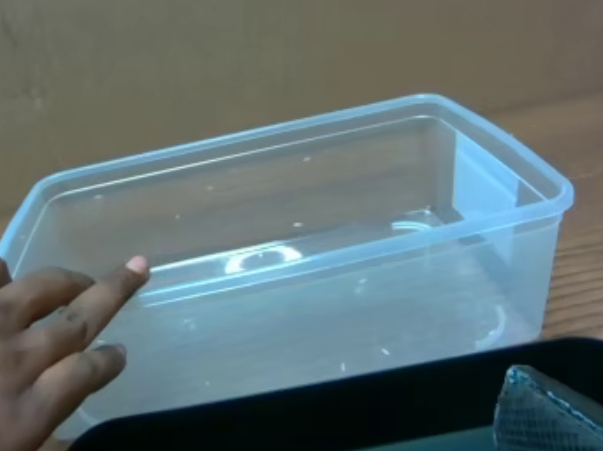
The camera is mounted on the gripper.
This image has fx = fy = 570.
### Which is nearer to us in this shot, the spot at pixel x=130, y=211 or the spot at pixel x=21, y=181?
the spot at pixel x=130, y=211

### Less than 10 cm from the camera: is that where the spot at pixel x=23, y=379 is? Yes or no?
no

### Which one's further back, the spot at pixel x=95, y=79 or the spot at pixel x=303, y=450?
the spot at pixel x=95, y=79

